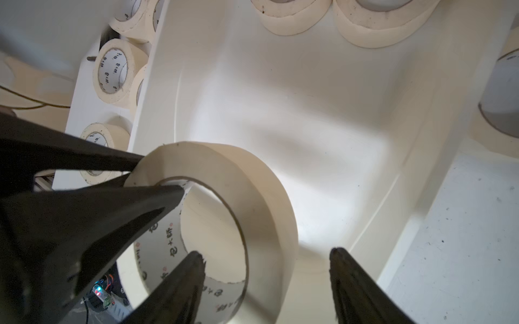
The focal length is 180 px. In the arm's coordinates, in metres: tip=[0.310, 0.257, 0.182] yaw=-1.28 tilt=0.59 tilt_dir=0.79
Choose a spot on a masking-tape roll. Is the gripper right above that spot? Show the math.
Masking-tape roll: pixel (372, 29)
Spot straight below the gripper: (302, 204)
Offset right in the image ≈ 0.079 m
Offset up in the image ≈ 0.192 m
Image right, in the arm's axes = (cos(yaw), sin(yaw)) = (cos(-1.28), sin(-1.28)) = (0.287, -0.958)
Image up, in the arm's axes = (-sin(yaw), cos(yaw)) = (0.958, 0.287)
Move = offset right · image right + offset up · image up = 0.079 · (0.287, -0.958) + 0.192 · (0.958, 0.287) = (0.207, -0.021) m
New position = tip + move = (0.310, 0.257) + (0.207, -0.021) = (0.517, 0.236) m
Length of the move = √(0.207² + (-0.021)²) = 0.208 m
Lined up (within 0.02 m)? 0.208 ≥ 0.02, so no
